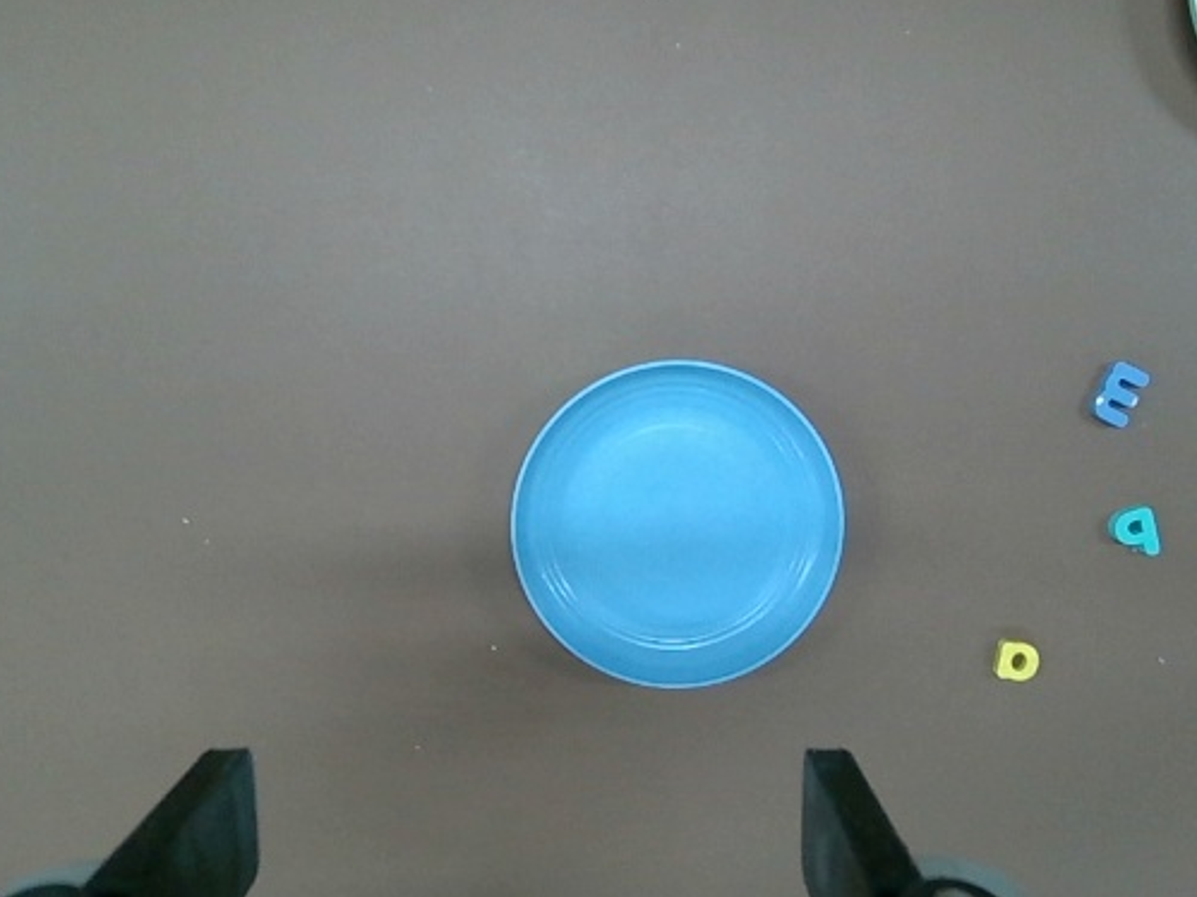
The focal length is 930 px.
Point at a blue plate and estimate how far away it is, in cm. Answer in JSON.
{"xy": [675, 497], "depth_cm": 56.7}
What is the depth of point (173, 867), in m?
0.121
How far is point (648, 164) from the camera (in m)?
0.556
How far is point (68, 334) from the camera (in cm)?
56.2
